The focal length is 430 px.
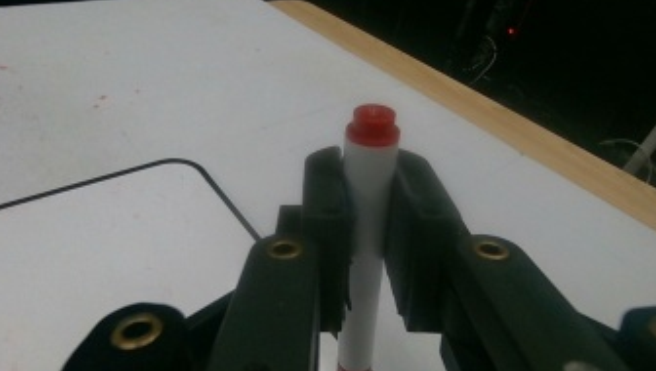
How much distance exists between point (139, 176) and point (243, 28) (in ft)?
0.802

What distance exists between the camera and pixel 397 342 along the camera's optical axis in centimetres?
18.3

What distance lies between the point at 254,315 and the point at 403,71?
41.6 centimetres

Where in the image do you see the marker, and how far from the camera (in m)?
[368,198], 0.092 m

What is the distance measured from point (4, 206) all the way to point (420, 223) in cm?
21.8

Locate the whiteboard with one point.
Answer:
[61,270]

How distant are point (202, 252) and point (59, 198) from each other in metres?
0.081

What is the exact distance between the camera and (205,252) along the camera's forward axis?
0.200 metres

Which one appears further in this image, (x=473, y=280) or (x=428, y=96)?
(x=428, y=96)

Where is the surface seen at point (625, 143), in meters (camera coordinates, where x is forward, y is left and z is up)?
(1.404, -0.993, 0.140)

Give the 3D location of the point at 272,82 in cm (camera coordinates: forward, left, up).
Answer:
(34.4, 4.5, 8.4)

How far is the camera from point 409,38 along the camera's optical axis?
1523mm

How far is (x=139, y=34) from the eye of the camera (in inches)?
14.86

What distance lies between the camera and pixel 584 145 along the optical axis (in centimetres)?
154.0

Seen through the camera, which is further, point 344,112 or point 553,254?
point 344,112

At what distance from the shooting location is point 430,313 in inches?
3.16

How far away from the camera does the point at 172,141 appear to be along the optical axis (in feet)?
0.871

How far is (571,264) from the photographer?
9.31 inches

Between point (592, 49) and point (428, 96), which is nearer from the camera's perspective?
point (428, 96)
